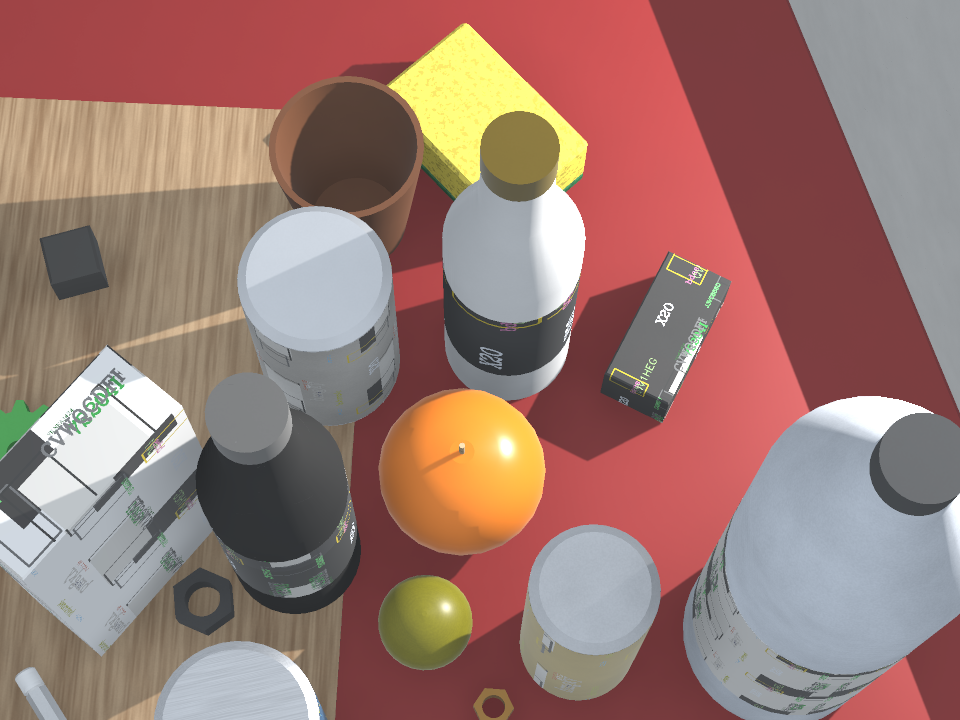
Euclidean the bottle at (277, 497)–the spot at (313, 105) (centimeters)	22.8
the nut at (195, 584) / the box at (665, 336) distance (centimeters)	24.7
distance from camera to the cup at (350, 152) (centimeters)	96.6
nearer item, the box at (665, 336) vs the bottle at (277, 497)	bottle
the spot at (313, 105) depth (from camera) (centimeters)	91.9
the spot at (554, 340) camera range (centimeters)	89.6
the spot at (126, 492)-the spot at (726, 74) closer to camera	spot at (126, 492)
